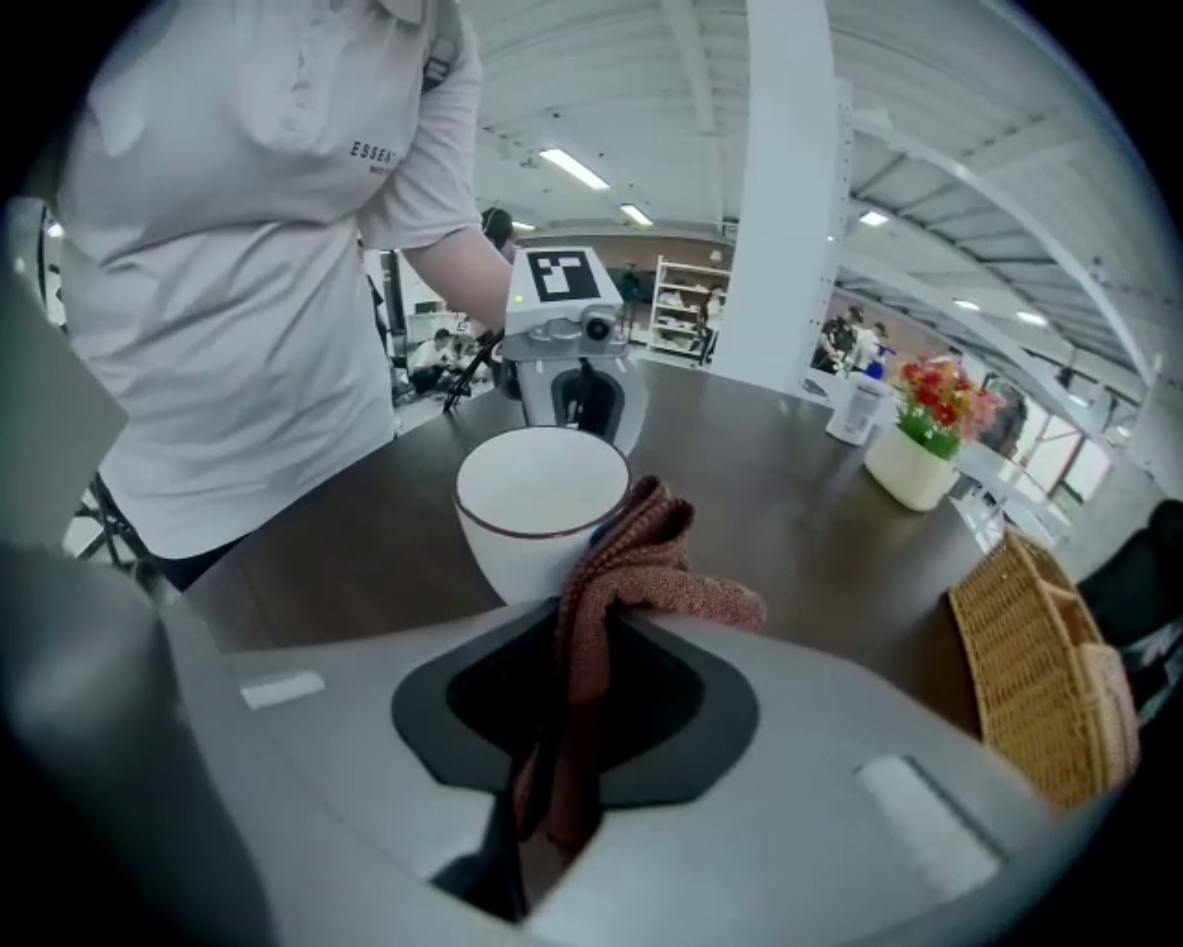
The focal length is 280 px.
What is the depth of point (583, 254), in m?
0.197
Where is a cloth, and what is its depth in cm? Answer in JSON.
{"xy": [638, 563], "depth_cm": 8.2}
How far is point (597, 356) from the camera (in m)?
0.213
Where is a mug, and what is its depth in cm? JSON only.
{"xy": [536, 491], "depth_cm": 11.7}
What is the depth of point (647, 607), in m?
0.075
